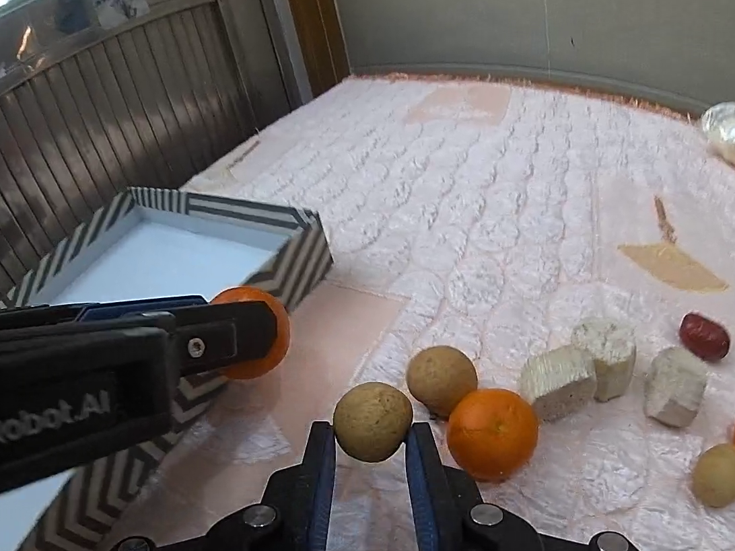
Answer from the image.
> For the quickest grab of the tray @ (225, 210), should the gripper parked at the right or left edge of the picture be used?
Left
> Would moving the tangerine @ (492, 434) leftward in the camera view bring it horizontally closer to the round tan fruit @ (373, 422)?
Yes
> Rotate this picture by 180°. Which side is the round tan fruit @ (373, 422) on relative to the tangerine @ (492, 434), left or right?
Right
